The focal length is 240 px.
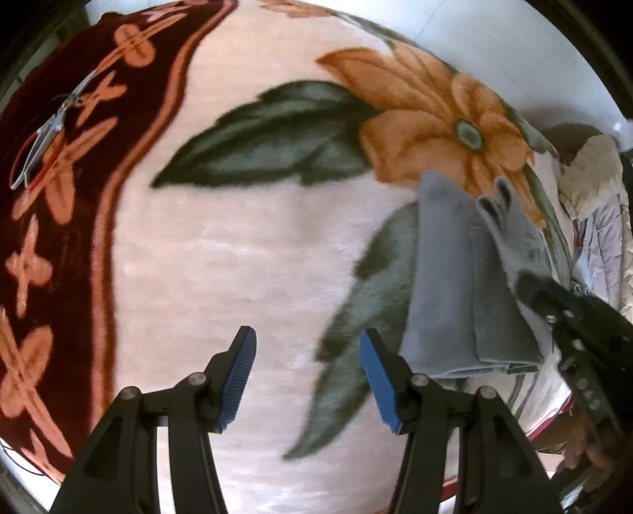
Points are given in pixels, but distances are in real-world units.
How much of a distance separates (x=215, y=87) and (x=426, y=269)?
0.30m

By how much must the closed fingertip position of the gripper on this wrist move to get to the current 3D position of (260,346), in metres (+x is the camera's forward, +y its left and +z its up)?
(0.033, 0.033, -0.020)

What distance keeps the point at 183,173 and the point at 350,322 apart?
18.7 centimetres

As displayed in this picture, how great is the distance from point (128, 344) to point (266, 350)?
109 millimetres

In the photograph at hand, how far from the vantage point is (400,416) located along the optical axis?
63mm

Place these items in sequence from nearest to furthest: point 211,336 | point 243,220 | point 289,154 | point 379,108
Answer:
point 211,336 → point 243,220 → point 289,154 → point 379,108

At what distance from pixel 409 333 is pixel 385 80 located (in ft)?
1.12

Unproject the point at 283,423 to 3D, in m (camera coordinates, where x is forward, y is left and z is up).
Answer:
(0.153, 0.018, -0.114)

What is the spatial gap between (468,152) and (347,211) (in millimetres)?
271

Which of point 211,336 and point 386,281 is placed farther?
point 386,281

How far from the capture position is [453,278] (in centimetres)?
18.9

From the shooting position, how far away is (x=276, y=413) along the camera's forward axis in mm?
154

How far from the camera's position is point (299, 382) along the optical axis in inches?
6.39

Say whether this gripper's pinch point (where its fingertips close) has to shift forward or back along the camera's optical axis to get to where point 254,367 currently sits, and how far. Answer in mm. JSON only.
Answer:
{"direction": "forward", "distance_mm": 29}

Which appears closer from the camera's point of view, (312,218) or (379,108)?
(312,218)

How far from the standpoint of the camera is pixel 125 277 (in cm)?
15.2

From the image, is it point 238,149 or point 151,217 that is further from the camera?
point 238,149

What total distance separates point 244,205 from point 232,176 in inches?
1.21

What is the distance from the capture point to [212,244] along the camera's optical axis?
17.1 cm

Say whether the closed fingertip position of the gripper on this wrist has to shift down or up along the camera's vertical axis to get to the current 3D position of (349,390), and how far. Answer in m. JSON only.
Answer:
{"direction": "down", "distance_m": 0.058}

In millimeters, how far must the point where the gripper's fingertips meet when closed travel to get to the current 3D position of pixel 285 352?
46

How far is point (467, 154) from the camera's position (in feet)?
0.93

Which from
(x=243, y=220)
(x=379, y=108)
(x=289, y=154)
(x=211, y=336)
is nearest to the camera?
(x=211, y=336)

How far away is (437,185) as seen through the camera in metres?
0.21

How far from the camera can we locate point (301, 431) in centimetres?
15.4

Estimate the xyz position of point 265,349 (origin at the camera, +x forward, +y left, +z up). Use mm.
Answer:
(164, 30, -57)

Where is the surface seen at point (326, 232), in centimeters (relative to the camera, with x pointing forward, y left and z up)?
(19.2, -1.5, 2.9)
